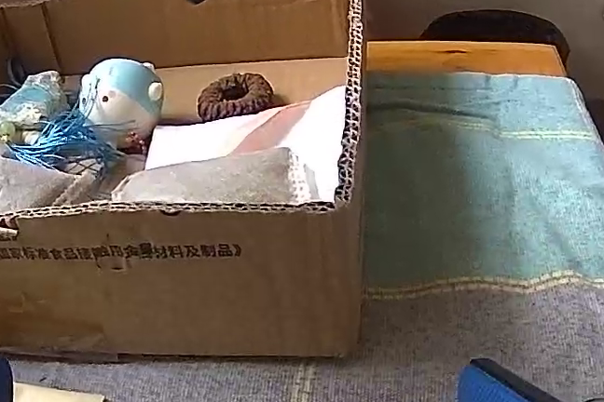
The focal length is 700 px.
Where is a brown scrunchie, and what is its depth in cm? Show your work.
Pixel: (242, 92)
Endpoints: (197, 101), (271, 89)
Span in pixels = √((271 − 197)² + (101 − 89)²) = 75 px
Actual span ≈ 4.2 cm
Depth = focal length × actual span / span in pixels = 700 × 4.2 / 75 = 39.2 cm
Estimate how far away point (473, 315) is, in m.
0.266
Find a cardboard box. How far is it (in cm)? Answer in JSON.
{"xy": [216, 281], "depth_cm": 23.8}
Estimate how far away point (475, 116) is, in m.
0.379
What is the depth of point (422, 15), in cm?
121.6
